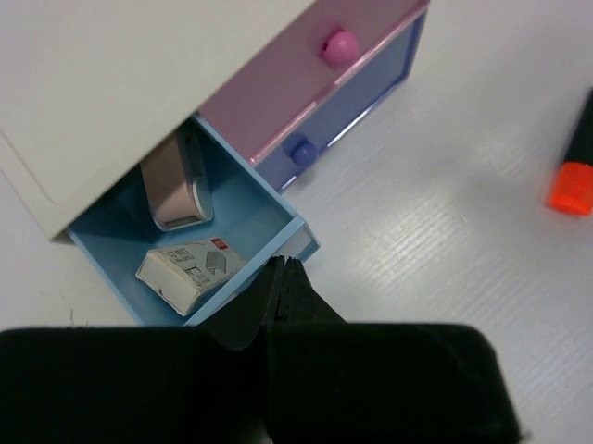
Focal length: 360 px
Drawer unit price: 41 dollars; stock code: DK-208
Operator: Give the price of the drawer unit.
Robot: 41 dollars
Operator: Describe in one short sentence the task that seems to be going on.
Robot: The gripper seems to be putting items into or taking them out of an open light blue drawer, or opening or closing it.
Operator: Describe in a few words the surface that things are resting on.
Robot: A smooth, whitish-grey tabletop-like surface
Operator: What depth does the camera see point <533, 430> at? [mm]
Robot: 243 millimeters
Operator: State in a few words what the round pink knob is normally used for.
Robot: Pulling a drawer open
